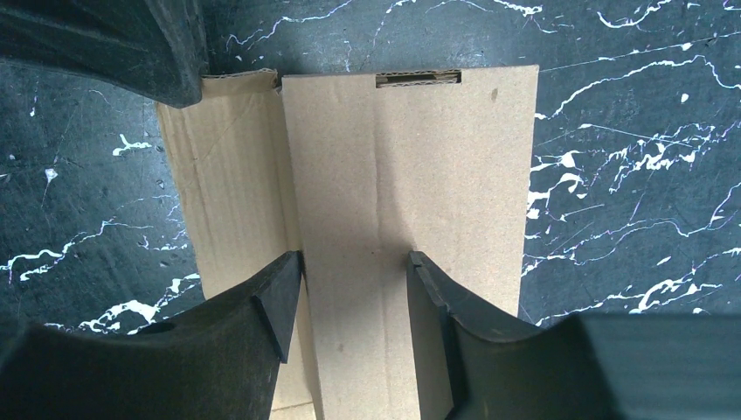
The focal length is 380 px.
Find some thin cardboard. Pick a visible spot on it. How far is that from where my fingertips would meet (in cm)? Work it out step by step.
Where the fingertips would meet: at (351, 258), depth ≈ 14.9 cm
Thin cardboard: at (410, 153), depth ≈ 13.5 cm
Ahead = object depth − fingertip depth = 13.5 − 14.9 = -1.4 cm
Right of the fingertips ≈ 2.2 cm
Down from the fingertips ≈ -3.9 cm
Straight-line distance = √(ahead² + right² + down²) = √((-1.4)² + 2.2² + (-3.9)²) = 4.7 cm
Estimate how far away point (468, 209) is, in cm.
14.6
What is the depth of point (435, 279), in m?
0.108
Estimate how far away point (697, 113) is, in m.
0.212
